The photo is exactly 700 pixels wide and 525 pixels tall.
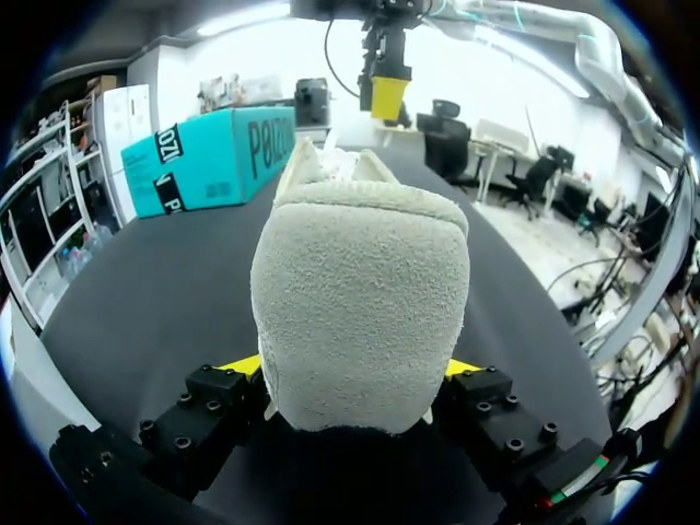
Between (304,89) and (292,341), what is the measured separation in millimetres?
2816

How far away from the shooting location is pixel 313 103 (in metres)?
2.08

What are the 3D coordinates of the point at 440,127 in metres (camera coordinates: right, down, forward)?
(0.743, -1.194, 1.578)

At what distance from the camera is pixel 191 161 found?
0.27 m

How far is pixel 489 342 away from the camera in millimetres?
145

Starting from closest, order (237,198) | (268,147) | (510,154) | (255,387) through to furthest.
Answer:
(255,387)
(237,198)
(268,147)
(510,154)

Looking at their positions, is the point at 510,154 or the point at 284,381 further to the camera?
the point at 510,154

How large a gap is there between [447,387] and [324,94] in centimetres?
278.9

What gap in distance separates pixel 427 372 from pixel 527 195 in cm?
339.7

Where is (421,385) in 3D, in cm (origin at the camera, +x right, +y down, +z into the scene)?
(2.2, 3.7, 6.4)

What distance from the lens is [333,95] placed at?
2.27 m

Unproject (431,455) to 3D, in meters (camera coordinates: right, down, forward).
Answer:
(0.041, 0.096, 0.085)

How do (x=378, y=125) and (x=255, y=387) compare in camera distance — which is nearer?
(x=255, y=387)

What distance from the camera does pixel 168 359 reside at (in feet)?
0.40

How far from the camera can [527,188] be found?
7.226 feet

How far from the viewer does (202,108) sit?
2.20 metres

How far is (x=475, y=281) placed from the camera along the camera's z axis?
0.20 m

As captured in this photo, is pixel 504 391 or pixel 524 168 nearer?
pixel 504 391

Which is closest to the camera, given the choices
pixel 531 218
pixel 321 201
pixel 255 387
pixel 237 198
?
pixel 321 201

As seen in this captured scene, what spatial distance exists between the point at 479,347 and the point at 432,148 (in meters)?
2.01

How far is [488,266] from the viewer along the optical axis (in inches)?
8.73

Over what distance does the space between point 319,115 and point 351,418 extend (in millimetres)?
2797

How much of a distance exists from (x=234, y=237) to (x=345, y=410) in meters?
0.25
